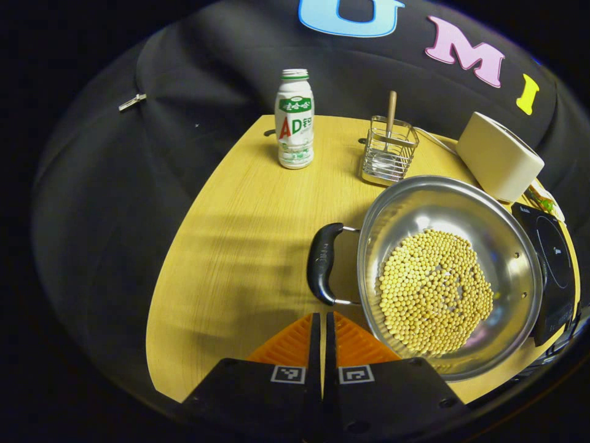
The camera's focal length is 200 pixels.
What is the Euclidean distance between the white drink bottle at (295, 119) and the steel pot at (452, 209) (inches)? Round it. Number only. 11
Measured from the camera, is the white drink bottle at (295, 119) farther than the spot at (437, 206)? yes
Report the depth value at the spot at (473, 304). (Unit: inches) Round it. Number only. 6
If you measured from the camera, would the steel pot at (452, 209) or the spot at (217, 142) be closer? steel pot at (452, 209)
does the spot at (243, 151) sit further than 20 inches away from the lens no
What's the depth of the spot at (438, 156) in this frame (inches)? Round it. Number only. 15
I want the depth gap: how far behind the spot at (169, 275) is the spot at (200, 144) (inches)? Round it. Number only. 15
